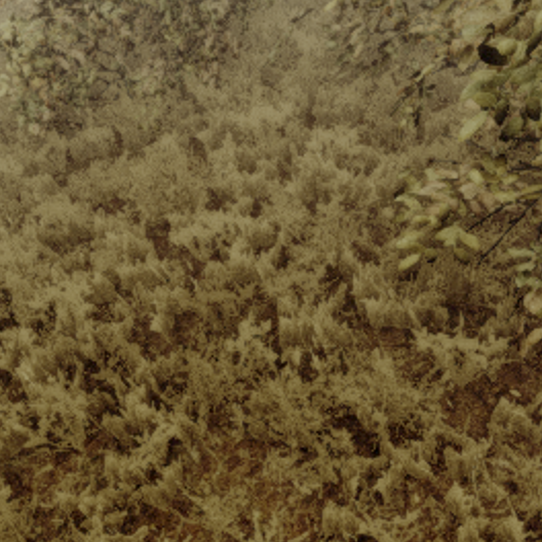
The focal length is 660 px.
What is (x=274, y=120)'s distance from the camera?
20.2 feet

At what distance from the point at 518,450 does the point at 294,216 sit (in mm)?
2340

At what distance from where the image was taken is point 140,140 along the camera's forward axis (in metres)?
6.92

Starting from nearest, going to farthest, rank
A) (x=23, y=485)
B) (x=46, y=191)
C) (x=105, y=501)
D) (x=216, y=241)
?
(x=105, y=501) → (x=23, y=485) → (x=216, y=241) → (x=46, y=191)

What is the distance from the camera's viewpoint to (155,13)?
6776 mm

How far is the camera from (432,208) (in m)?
4.71

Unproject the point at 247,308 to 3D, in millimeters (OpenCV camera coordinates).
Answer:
(-204, 262, 4972)

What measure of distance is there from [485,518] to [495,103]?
237cm

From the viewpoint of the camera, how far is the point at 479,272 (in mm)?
4762

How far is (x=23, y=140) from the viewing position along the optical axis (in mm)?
6978

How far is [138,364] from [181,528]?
1.08 metres

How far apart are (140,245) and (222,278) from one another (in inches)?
36.8

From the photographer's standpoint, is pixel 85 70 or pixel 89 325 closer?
pixel 89 325

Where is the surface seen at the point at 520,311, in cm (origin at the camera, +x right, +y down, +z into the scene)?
(167, 24, 491)

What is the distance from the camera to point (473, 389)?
4716 millimetres

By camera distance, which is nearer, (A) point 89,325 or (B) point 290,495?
(B) point 290,495

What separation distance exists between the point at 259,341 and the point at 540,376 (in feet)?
5.99

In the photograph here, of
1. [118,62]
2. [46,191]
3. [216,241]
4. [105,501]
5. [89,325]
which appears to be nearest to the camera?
[105,501]

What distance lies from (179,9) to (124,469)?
428cm

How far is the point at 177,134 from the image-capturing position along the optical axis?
6402 mm

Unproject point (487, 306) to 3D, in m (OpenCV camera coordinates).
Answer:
(1.46, 0.21, 4.90)

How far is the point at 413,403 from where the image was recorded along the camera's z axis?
4453 millimetres

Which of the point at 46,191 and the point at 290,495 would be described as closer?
the point at 290,495
